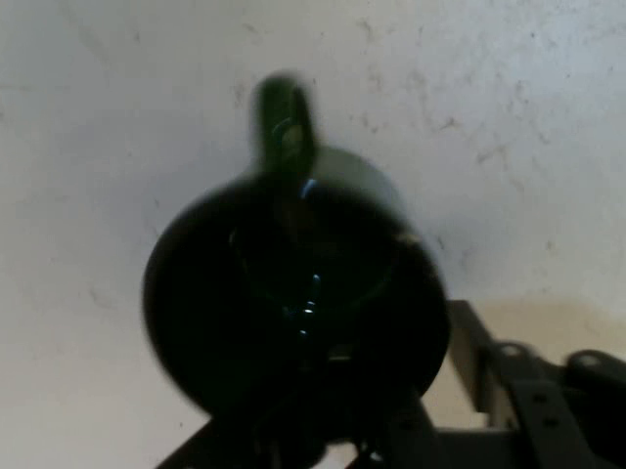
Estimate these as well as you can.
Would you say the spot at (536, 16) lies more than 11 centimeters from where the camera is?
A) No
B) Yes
B) Yes
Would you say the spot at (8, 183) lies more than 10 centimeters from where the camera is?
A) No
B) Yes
B) Yes
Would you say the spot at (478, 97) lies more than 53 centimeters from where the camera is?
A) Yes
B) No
B) No
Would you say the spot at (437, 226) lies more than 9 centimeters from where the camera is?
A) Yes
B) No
A) Yes
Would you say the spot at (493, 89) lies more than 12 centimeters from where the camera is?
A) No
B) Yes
B) Yes
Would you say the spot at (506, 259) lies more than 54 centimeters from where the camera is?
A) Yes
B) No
B) No
